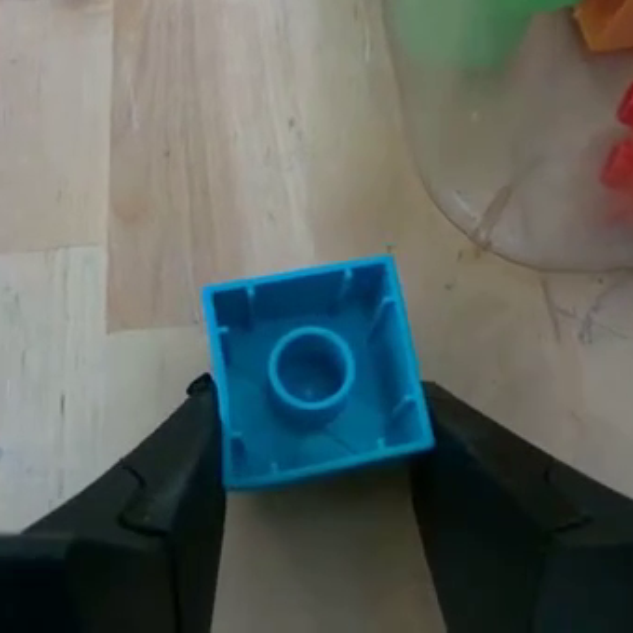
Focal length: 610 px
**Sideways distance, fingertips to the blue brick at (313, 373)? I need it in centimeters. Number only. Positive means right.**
-0.2

